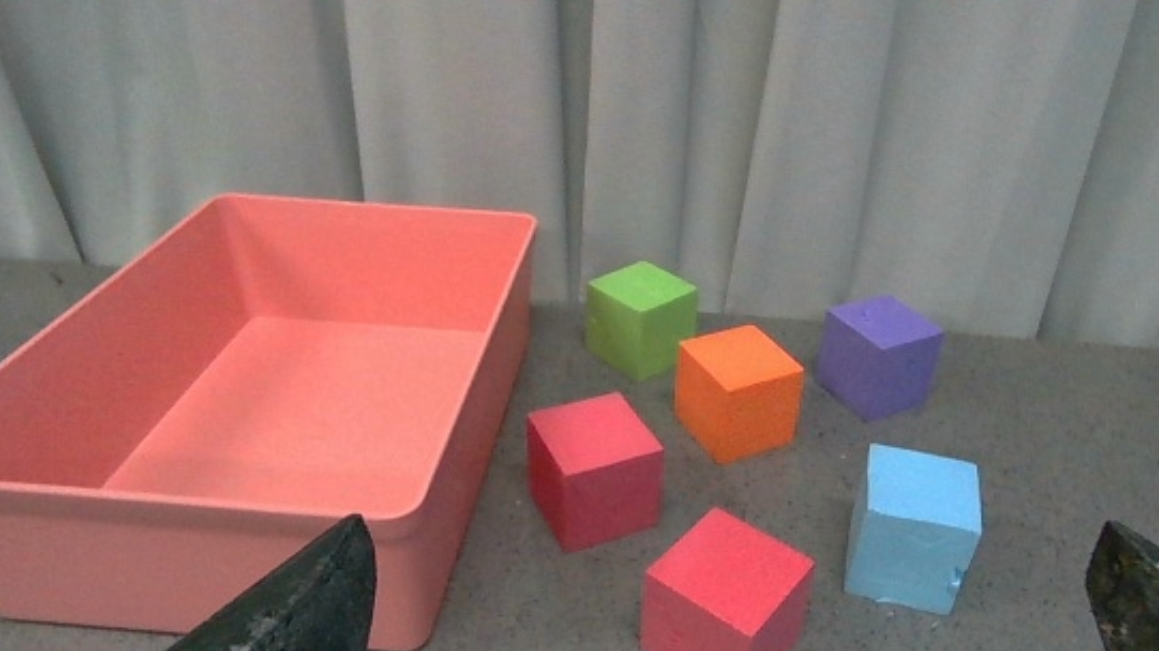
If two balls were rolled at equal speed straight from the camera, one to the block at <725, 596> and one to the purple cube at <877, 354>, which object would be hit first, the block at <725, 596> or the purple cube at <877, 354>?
the block
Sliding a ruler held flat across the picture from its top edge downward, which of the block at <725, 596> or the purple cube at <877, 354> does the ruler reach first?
the purple cube
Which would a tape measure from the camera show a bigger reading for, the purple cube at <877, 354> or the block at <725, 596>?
the purple cube
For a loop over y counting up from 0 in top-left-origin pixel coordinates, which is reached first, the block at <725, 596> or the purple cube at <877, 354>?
the purple cube
